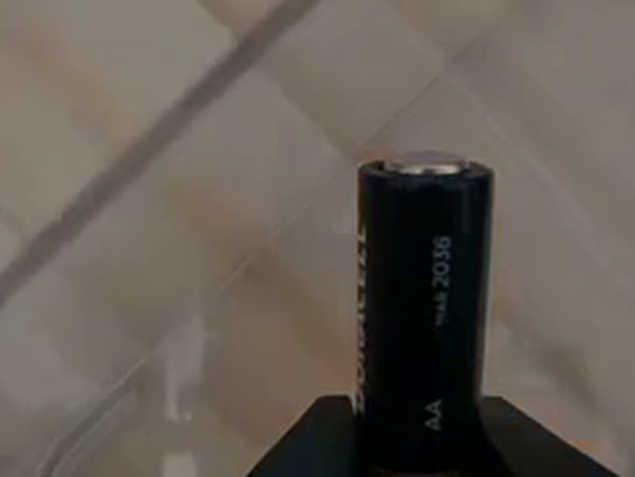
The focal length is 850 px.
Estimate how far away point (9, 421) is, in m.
0.158
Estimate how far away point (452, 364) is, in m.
0.088
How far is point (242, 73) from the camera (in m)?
0.160
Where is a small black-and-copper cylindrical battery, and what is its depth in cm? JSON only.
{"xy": [423, 193], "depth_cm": 8.3}
